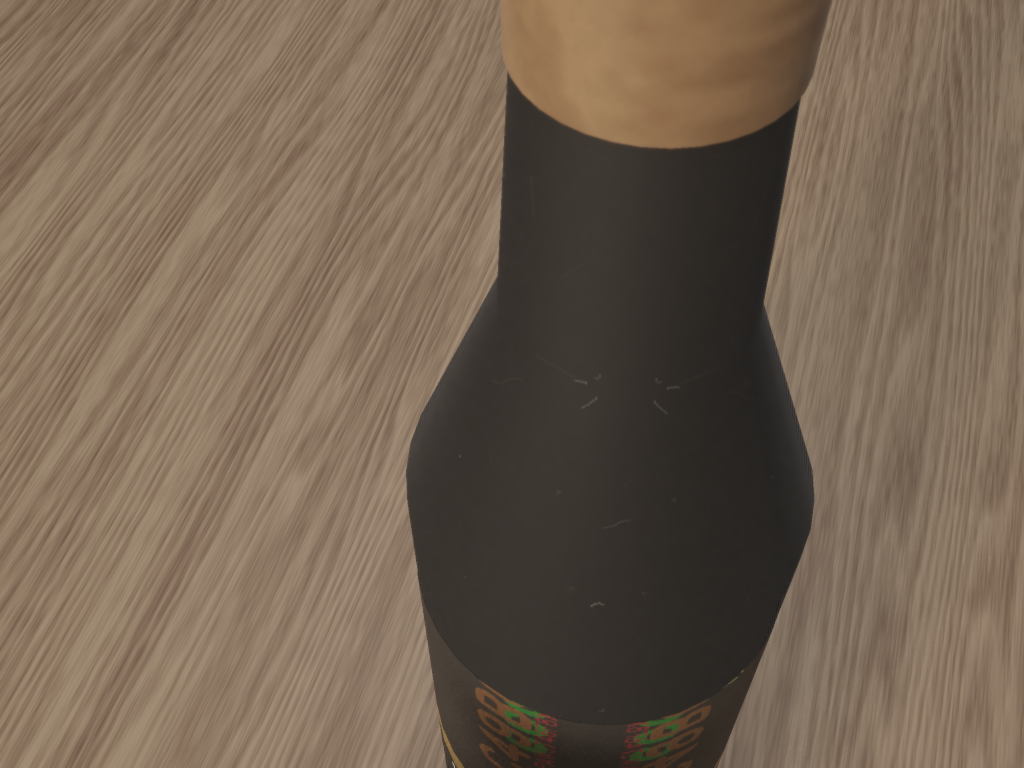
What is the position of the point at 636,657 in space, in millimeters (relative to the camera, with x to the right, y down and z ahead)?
(16, 36, 155)

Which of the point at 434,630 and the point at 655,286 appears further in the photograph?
the point at 434,630

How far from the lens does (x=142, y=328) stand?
14.52 inches

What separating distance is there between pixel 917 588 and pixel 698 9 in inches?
10.03

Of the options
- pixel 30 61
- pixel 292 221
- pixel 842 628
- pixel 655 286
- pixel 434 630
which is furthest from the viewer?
pixel 30 61

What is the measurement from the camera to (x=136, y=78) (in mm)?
442

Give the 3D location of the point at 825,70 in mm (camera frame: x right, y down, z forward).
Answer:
(118, -118, 442)

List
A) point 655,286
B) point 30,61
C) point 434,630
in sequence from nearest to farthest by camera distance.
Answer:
point 655,286 < point 434,630 < point 30,61

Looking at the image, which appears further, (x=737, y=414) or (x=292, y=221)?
(x=292, y=221)

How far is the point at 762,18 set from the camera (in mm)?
94

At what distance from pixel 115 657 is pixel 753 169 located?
0.811 ft

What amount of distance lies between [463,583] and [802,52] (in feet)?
0.283

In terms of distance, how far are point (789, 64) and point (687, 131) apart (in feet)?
0.034

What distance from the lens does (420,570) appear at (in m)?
0.177

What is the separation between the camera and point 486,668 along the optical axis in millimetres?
173

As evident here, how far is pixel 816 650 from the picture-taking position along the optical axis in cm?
30.3

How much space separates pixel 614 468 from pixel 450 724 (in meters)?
0.095

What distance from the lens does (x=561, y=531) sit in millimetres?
145

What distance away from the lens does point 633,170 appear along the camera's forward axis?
0.107 meters

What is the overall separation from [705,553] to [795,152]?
297 mm

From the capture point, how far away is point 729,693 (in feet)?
0.597

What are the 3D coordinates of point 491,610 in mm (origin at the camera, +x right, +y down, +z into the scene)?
(-3, 30, 157)
